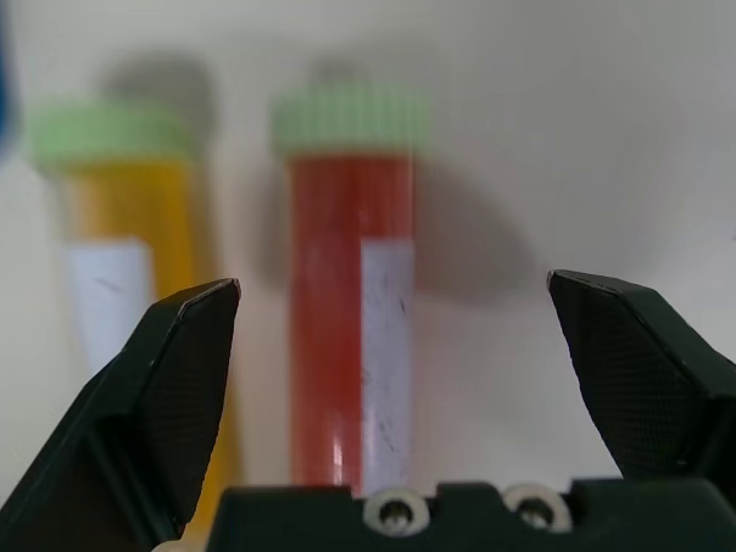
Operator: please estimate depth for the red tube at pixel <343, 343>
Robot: 10.4 cm.
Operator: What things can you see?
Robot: A red tube, a yellow tube and dark gripper fingers
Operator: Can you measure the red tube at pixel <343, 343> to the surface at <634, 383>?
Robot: 5.5 cm.
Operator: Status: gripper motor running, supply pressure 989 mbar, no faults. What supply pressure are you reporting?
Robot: The supply pressure is 989 mbar.
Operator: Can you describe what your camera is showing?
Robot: I see a red tube and a yellow tube, both with green caps and white labels, on a pale surface beyond my dark gripper fingers.
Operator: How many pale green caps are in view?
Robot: Two
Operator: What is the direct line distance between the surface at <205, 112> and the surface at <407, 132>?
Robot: 5.1 cm.
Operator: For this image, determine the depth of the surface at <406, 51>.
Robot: 11.1 cm.
